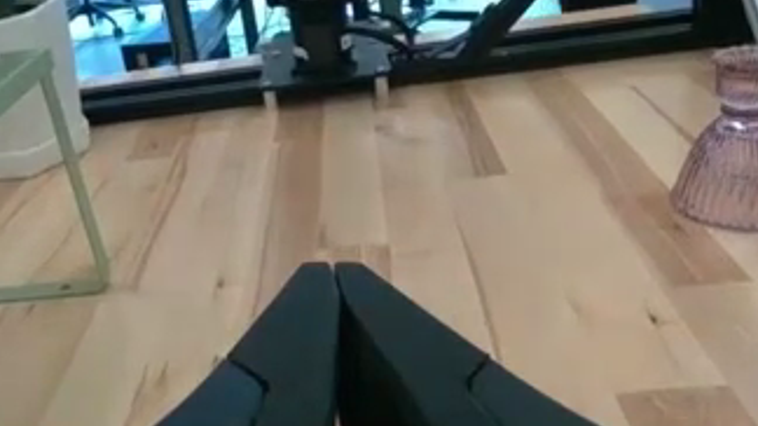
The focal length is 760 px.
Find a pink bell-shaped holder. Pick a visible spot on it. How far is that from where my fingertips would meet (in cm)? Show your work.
Where the fingertips would meet: at (337, 304), depth ≈ 11.0 cm
Pink bell-shaped holder: at (738, 190), depth ≈ 42.8 cm
Ahead = object depth - fingertip depth = 42.8 - 11.0 = 31.8 cm
Right of the fingertips ≈ 25.8 cm
Down from the fingertips ≈ -0.8 cm
Total distance = sqrt(ahead^2 + right^2 + down^2) = sqrt(31.8^2 + 25.8^2 + (-0.8)^2) = 41.0 cm
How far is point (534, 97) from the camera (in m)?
0.669
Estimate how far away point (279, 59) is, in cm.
80.3
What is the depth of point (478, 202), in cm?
51.1
